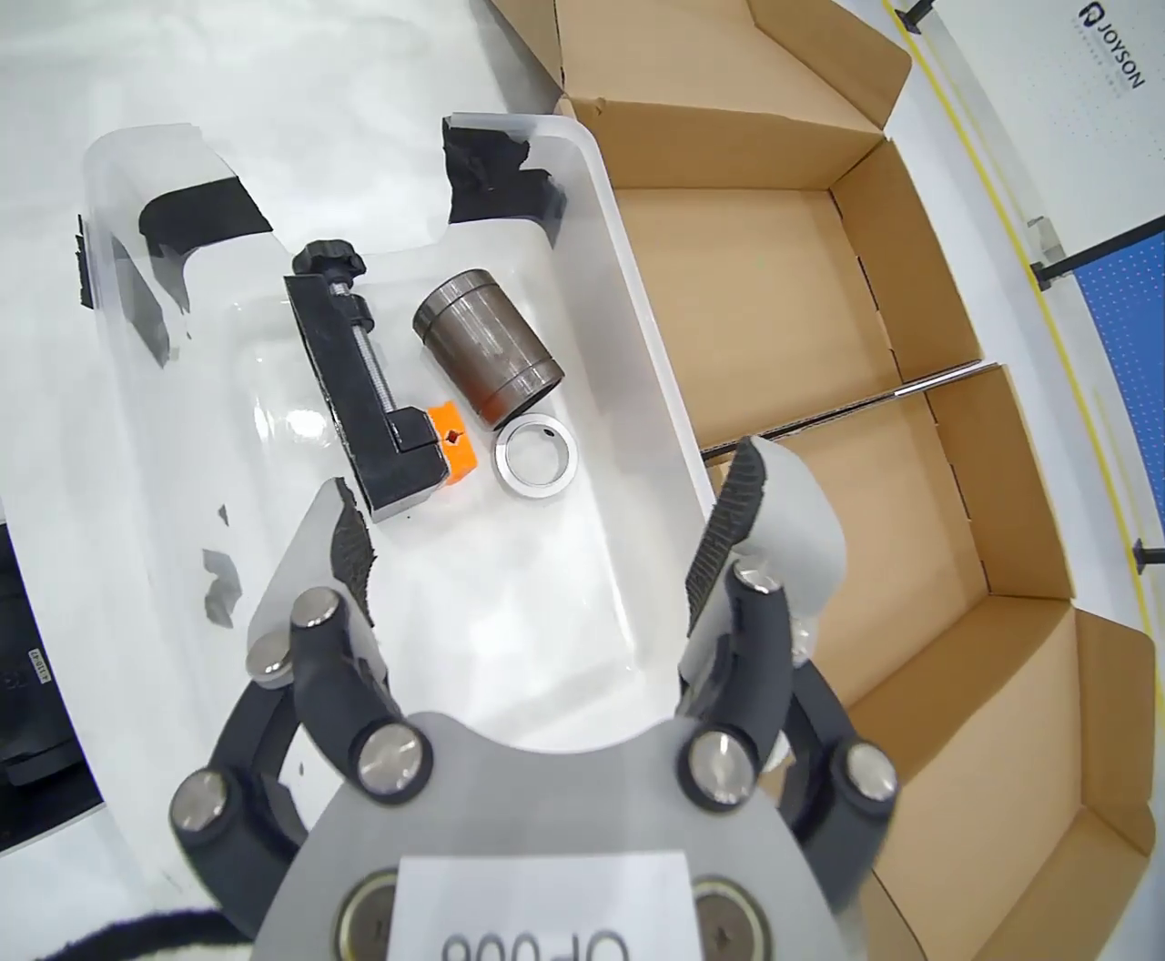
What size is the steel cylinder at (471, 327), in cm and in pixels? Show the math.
Real span ≈ 7.4 cm
Endpoints: (439, 285), (530, 405)
Span in pixels = √((530 - 439)² + (405 - 285)²) = 151 px
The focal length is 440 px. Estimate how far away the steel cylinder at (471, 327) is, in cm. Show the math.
Depth = focal length · real span / span in pixels = 440 · 7.4 / 151 = 21.6 cm
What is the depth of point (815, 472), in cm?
32.9
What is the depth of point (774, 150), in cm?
32.7
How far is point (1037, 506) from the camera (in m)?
0.334
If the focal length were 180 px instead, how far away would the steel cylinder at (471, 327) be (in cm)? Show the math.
Depth = focal length · real span / span in pixels = 180 · 7.4 / 151 = 8.8 cm
